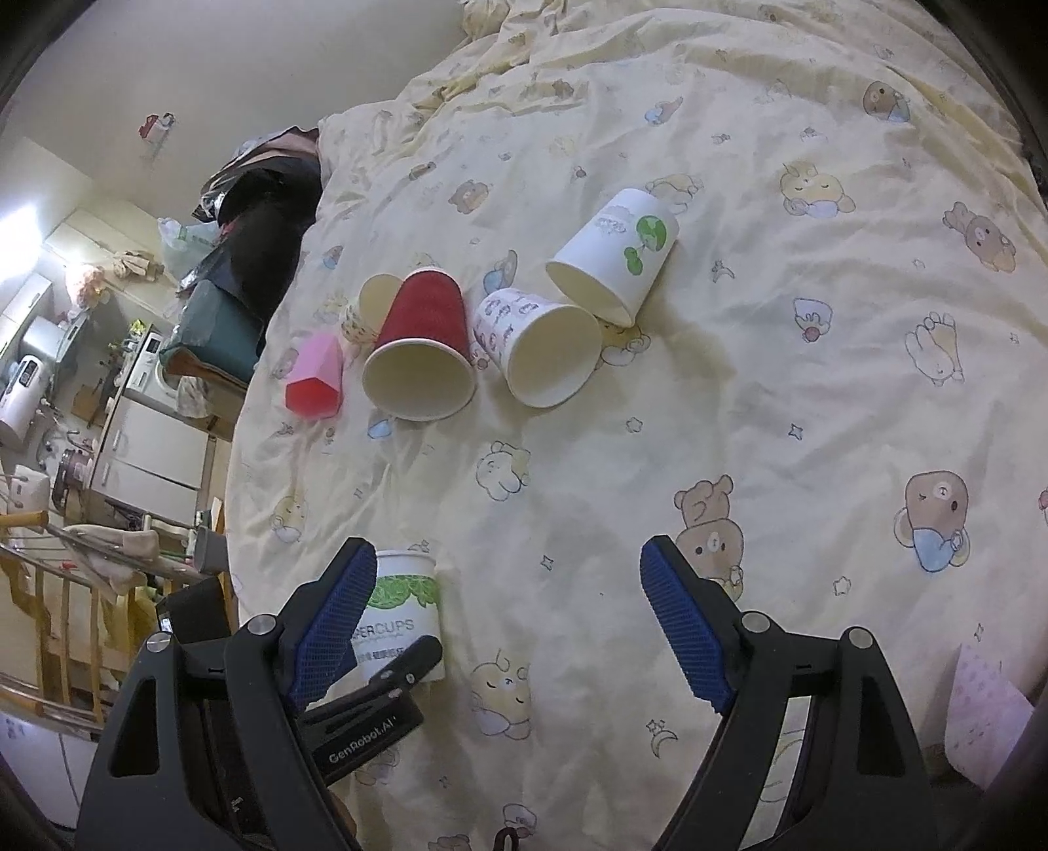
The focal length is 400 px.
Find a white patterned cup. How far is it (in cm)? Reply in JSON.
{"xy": [540, 347], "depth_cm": 23.7}
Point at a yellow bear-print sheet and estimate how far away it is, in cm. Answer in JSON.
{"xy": [819, 406], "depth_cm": 16.7}
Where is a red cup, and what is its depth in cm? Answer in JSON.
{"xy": [422, 353], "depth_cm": 27.7}
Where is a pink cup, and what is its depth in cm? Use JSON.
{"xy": [315, 382], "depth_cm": 38.9}
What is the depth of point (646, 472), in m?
0.219
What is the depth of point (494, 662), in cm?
21.6
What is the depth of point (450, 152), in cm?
53.9
